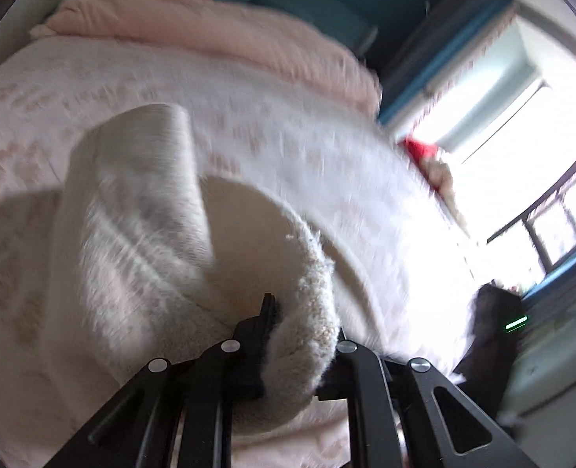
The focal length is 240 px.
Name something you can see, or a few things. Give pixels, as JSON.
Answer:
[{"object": "bright window", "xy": [506, 139]}]

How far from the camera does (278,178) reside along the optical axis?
0.42 meters

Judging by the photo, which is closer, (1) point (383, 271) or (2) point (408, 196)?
(1) point (383, 271)

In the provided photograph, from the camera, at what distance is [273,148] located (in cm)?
47.1

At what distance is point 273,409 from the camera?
67 millimetres

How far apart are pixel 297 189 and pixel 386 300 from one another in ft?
0.84

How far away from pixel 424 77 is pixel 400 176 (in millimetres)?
1347

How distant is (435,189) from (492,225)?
911mm

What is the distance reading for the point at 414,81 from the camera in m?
1.48

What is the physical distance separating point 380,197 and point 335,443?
0.59 m

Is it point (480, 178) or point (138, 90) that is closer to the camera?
point (138, 90)

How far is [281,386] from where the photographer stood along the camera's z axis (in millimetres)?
67

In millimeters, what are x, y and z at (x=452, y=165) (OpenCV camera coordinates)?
(1392, -587, 1650)

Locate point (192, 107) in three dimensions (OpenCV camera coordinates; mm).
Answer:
(-190, -255, 414)

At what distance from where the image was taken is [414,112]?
1.65 metres

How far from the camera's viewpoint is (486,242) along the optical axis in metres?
1.83

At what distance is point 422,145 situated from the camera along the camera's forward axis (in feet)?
5.86

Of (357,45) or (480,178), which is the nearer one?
(357,45)
